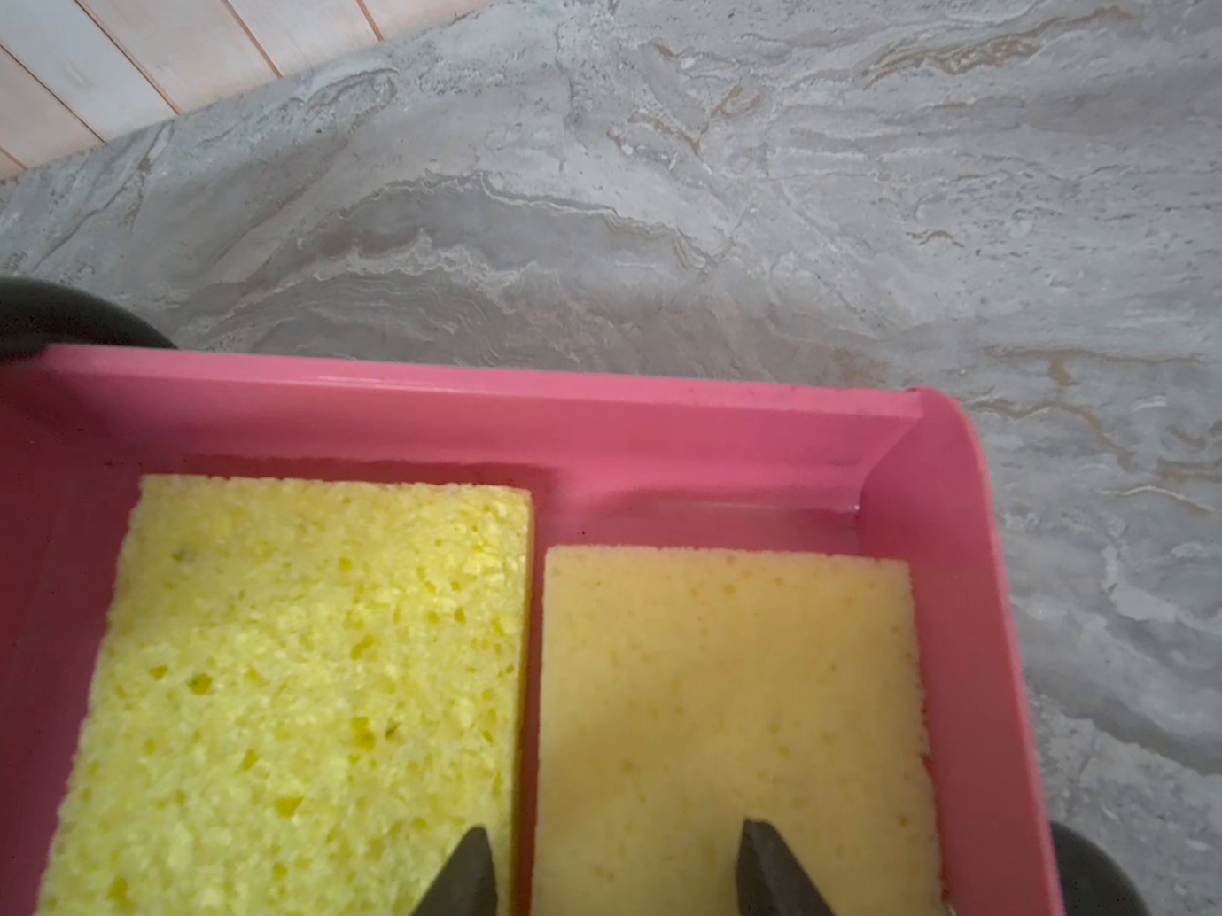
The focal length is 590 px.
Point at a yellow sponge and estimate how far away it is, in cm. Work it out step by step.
Position in the image: (294, 760)
Edge pixels: (74, 763), (512, 789)
Apparent span = √((512 − 74)² + (789 − 763)²) = 439 px
Physical span ≈ 7.7 cm
Depth = focal length × physical span ÷ apparent span = 590 × 7.7 ÷ 439 = 10.3 cm
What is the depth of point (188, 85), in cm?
36.4
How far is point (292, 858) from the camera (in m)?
0.10
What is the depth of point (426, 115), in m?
0.27
